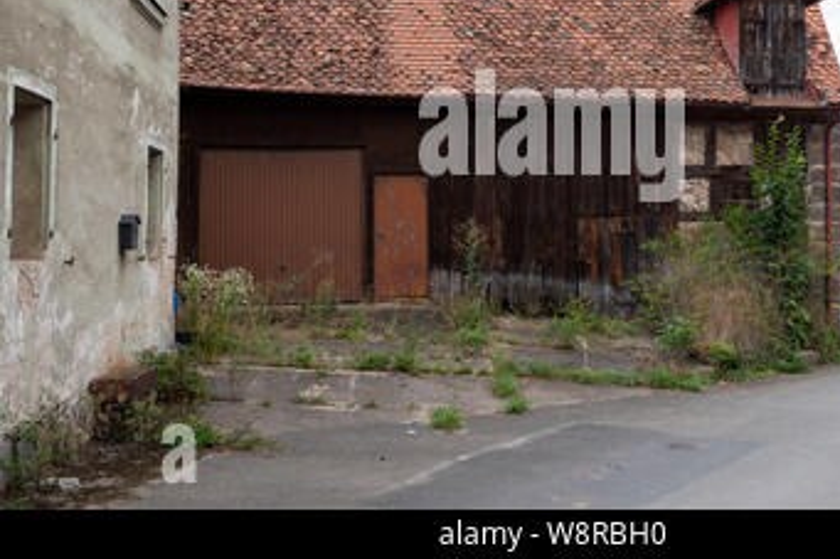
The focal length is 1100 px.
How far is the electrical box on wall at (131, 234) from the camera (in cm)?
1000.0
